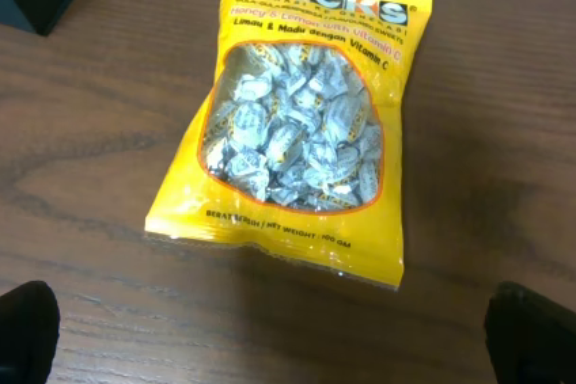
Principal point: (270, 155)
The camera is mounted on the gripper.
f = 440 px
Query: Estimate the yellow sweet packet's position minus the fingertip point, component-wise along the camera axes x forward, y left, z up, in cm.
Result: (9.1, -0.5, 2.3)
